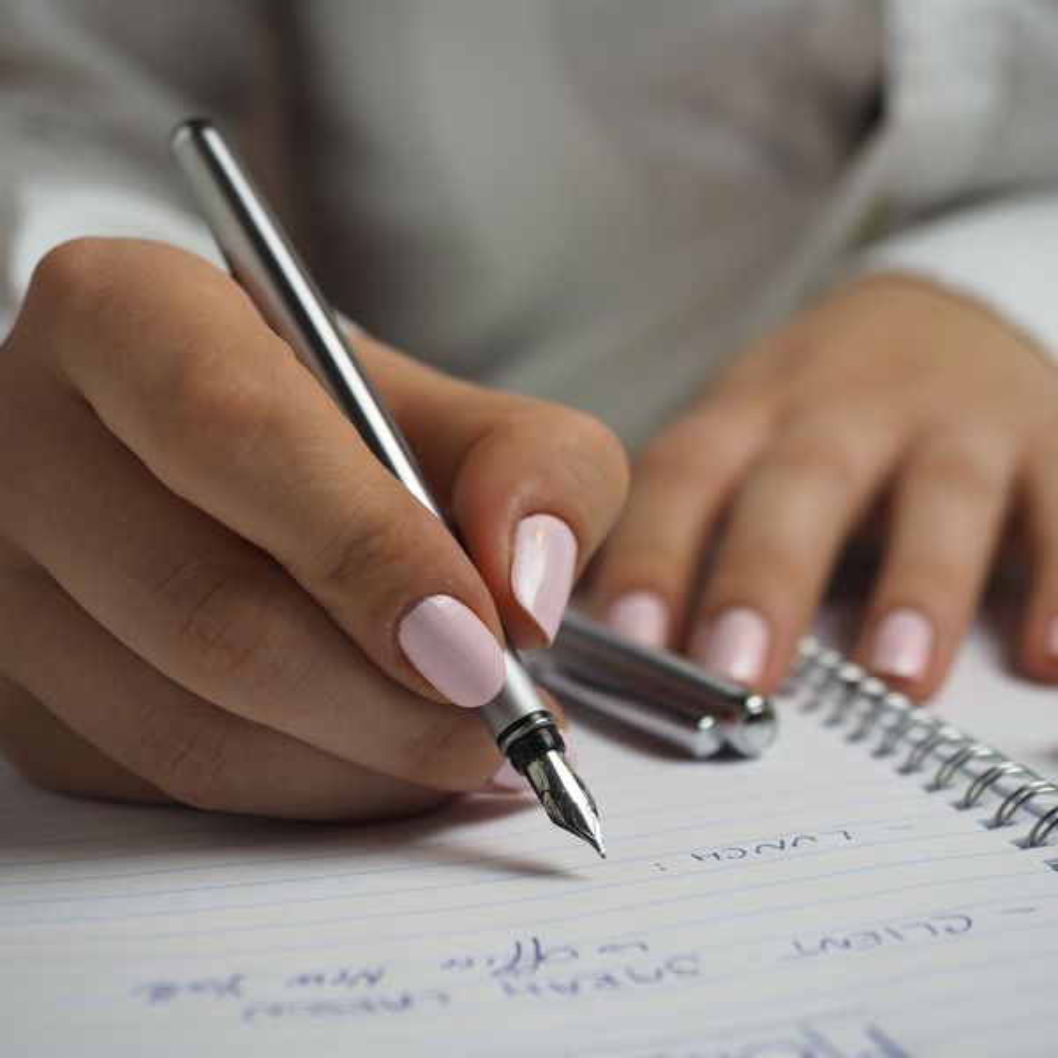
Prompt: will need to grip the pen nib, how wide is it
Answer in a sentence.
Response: A gripper closing on the pen nib needs an opening of about 0.6 cm.

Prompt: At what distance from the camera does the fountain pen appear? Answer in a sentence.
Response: Relative to the camera, the fountain pen sits at a depth of 30.7 cm.

